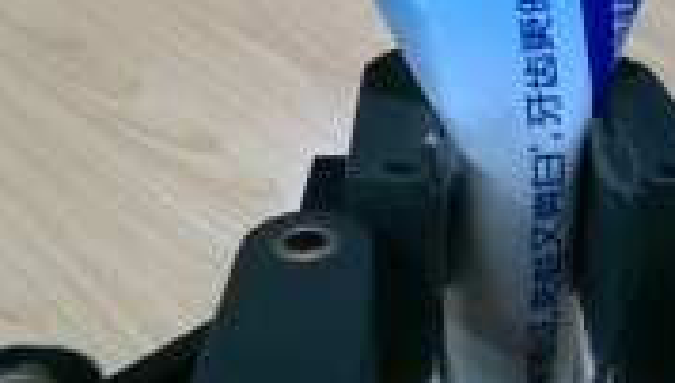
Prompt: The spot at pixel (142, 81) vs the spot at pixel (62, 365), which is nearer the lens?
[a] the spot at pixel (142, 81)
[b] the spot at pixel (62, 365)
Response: b

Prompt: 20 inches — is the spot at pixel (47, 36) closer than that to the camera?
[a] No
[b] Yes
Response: b

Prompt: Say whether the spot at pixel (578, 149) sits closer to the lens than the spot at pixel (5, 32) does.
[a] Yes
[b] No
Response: a

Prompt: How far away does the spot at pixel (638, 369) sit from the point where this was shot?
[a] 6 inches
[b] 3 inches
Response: b

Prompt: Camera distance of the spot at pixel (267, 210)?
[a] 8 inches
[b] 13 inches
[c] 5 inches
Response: b

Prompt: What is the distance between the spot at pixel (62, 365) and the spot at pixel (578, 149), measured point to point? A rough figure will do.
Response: 2 inches

